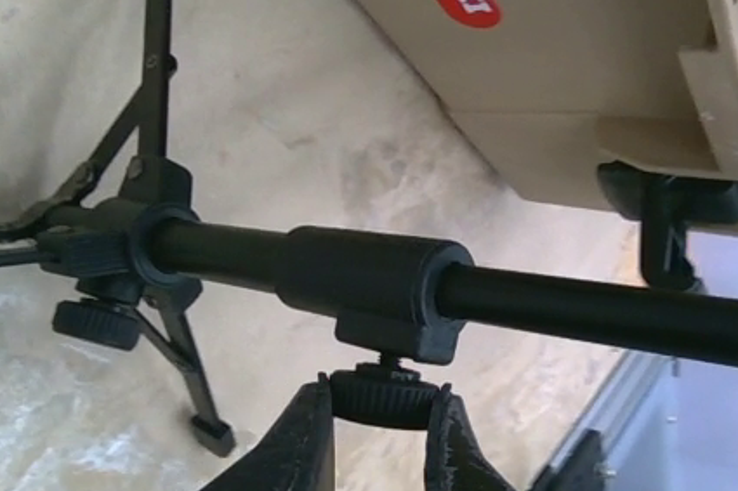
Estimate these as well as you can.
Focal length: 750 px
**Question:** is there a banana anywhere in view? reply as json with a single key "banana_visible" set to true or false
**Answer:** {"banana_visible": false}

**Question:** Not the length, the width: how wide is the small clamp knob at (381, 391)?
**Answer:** It's about 1.1 cm across.

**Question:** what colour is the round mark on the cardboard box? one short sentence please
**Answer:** the round mark on the box is red.

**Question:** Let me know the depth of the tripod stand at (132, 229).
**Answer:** The tripod stand at (132, 229) sits about 18.3 cm away.

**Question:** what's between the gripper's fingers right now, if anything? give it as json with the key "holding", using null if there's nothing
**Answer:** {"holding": "black ridged knob"}

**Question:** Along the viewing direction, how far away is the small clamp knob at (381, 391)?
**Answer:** 13.3 cm or so.

